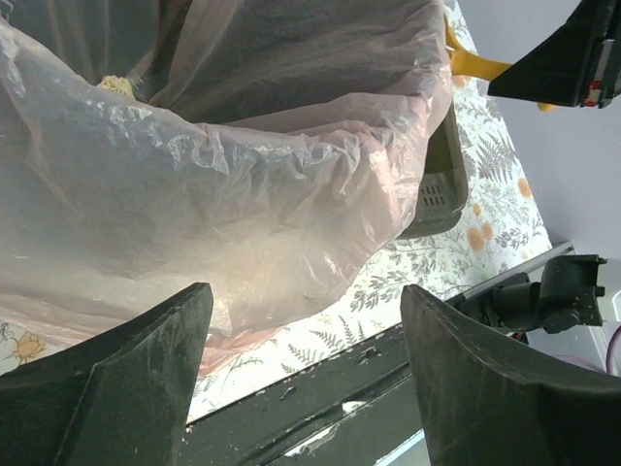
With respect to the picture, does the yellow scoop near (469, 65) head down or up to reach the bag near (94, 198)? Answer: Down.
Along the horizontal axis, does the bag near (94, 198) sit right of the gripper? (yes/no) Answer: No.
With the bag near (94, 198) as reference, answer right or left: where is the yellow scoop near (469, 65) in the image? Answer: Right.
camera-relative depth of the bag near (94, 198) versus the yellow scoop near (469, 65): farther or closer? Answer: Closer.
